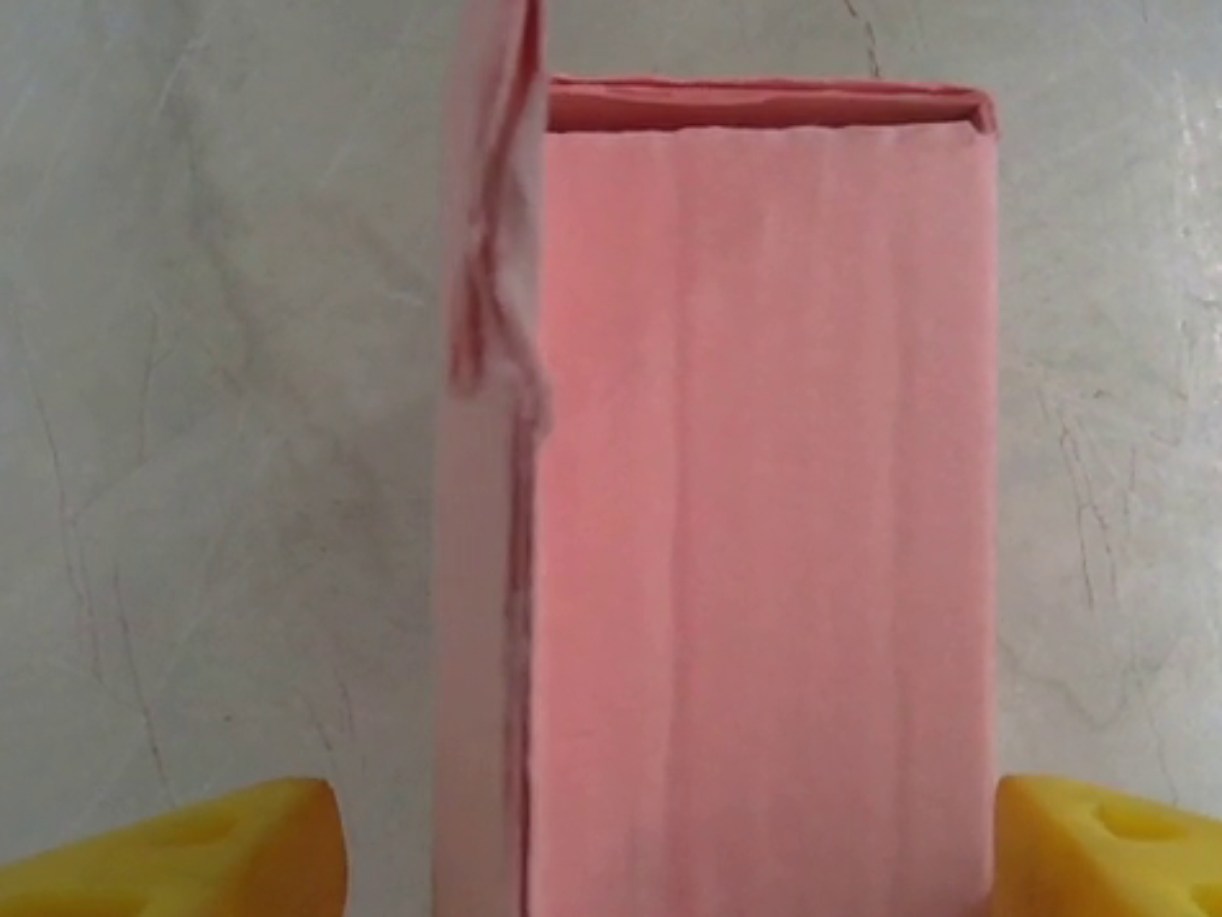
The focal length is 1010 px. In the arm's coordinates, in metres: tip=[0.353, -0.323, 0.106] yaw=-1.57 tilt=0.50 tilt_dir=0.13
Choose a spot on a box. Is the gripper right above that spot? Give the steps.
Box: pixel (735, 556)
Going straight down, the gripper lands at: (663, 837)
Gap right in the picture ≈ 0.006 m
Gap up in the picture ≈ 0.027 m
Picture right, in the arm's axes = (cos(yaw), sin(yaw)) = (cos(-1.57), sin(-1.57)) = (0.001, -1.000)
Picture up, in the arm's axes = (-sin(yaw), cos(yaw)) = (1.000, 0.001)
Move = gap right × picture right + gap up × picture up = 0.006 × (0.001, -1.000) + 0.027 × (1.000, 0.001) = (0.027, -0.006) m
Target = tip + move = (0.353, -0.323) + (0.027, -0.006) = (0.380, -0.329) m
Distance to move = √(0.027² + (-0.006)²) = 0.028 m
Lined up (within 0.02 m)? 0.028 ≥ 0.02, so no
